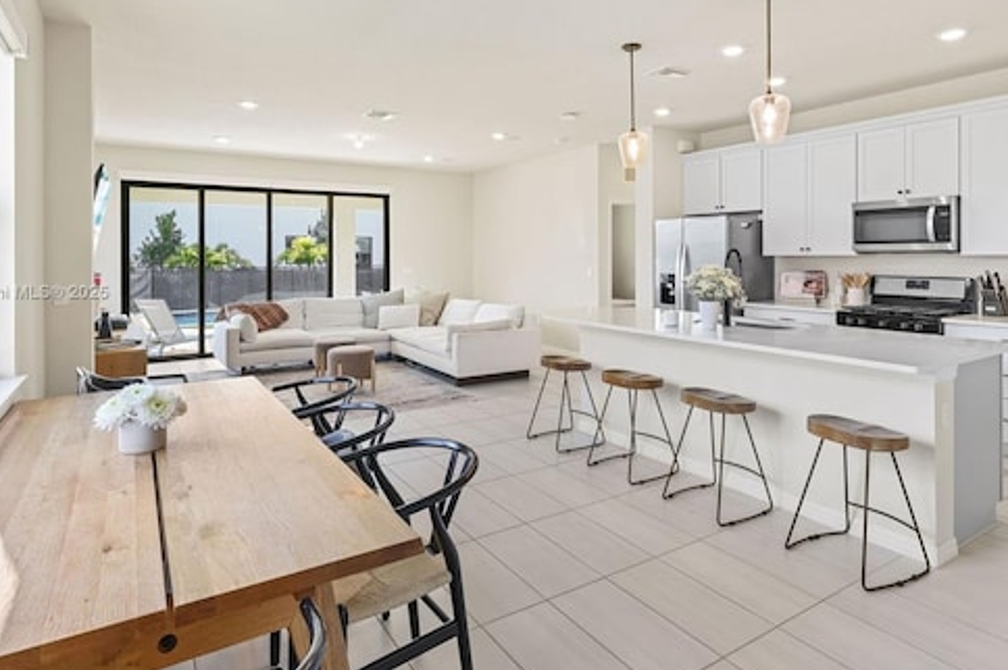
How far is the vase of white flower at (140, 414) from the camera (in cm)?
197.2
